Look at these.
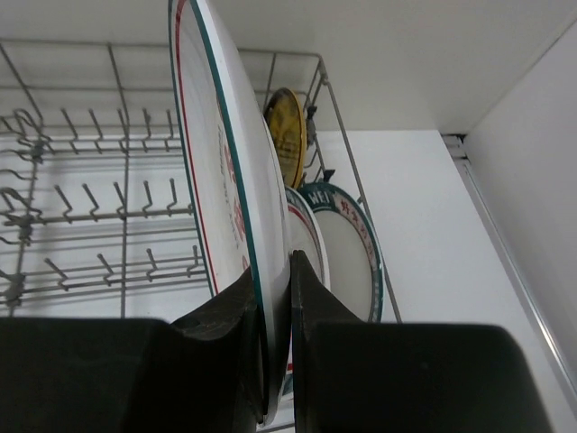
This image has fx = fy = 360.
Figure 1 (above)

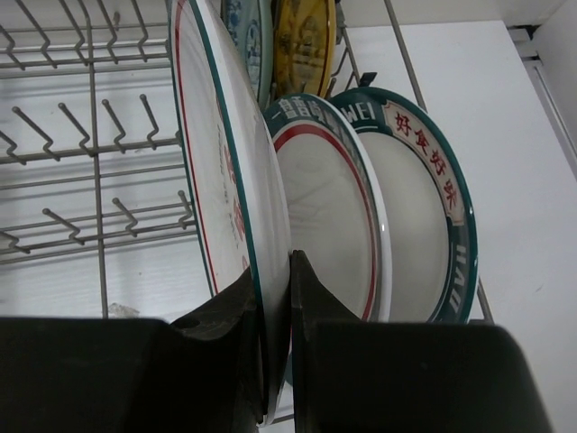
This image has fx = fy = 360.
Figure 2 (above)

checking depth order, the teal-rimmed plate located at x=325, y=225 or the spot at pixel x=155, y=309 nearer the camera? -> the teal-rimmed plate located at x=325, y=225
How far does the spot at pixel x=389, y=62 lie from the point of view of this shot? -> 463 millimetres
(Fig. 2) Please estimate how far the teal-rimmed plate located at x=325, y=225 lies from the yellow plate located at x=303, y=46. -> 204 millimetres
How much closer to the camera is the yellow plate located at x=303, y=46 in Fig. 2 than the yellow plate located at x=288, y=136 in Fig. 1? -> 118 millimetres
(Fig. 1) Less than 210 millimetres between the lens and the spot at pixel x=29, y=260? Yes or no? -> no
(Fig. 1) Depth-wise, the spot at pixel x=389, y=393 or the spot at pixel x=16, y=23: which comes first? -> the spot at pixel x=389, y=393
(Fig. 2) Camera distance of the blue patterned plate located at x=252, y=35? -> 305 millimetres
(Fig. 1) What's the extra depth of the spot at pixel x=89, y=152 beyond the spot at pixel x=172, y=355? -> 455 millimetres
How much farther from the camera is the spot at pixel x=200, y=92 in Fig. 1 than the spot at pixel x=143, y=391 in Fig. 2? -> 179 millimetres
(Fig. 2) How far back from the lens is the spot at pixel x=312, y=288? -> 99 millimetres
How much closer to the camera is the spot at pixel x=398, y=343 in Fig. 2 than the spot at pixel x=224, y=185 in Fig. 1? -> 195 millimetres
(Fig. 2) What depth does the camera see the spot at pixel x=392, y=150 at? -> 225 millimetres
